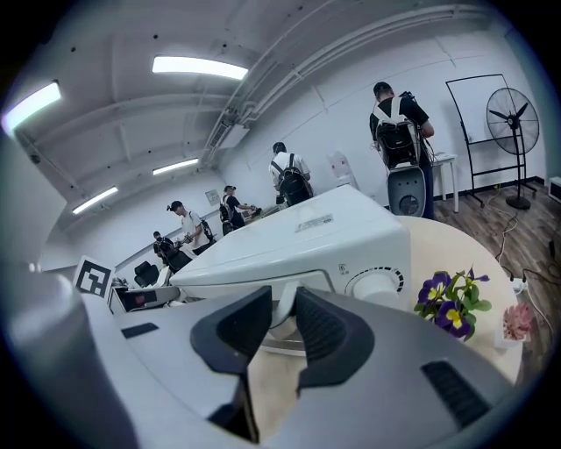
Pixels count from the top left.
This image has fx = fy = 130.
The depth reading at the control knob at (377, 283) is 9 cm.
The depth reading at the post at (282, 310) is 10 cm.
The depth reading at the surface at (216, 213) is 435 cm.
